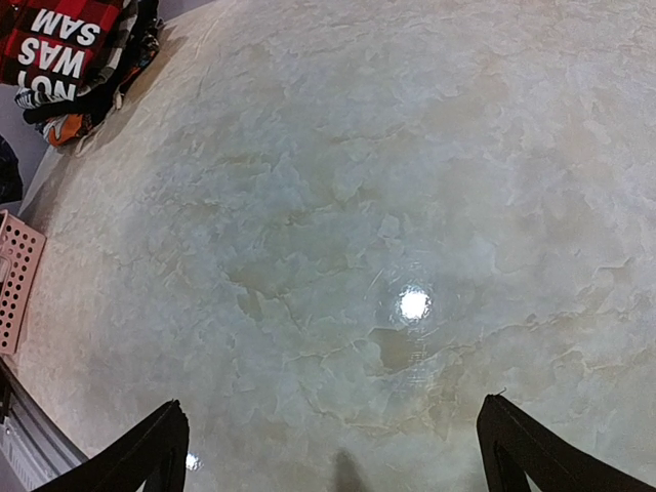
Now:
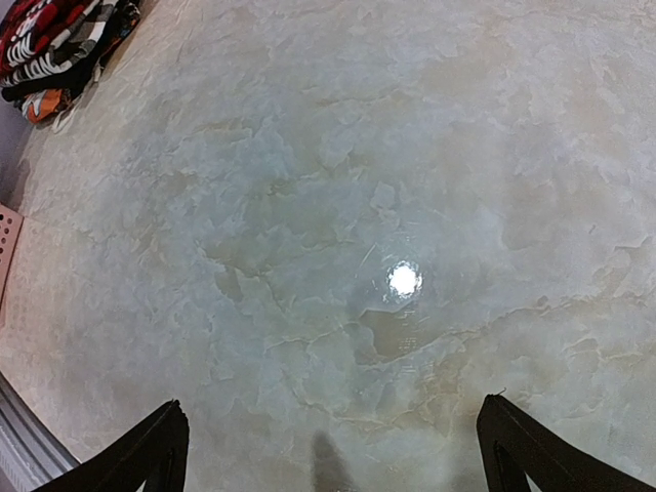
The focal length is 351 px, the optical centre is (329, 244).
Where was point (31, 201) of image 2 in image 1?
[54, 222]
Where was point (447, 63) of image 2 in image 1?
[447, 102]
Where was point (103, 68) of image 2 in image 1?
[123, 95]
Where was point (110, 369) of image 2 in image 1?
[135, 382]
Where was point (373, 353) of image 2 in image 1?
[380, 365]
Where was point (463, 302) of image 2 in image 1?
[460, 320]
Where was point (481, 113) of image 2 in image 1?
[477, 149]
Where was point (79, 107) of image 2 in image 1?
[101, 133]
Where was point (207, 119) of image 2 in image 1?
[228, 153]
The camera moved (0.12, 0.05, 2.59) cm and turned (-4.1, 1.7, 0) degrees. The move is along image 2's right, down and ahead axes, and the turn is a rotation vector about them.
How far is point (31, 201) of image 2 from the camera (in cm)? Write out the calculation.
In image 1: (54, 222)
Lens distortion: too large to triangulate
Estimated depth: about 38.1 cm
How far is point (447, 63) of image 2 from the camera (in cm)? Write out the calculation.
In image 1: (447, 102)
Lens distortion: too large to triangulate
Estimated depth: about 22.1 cm
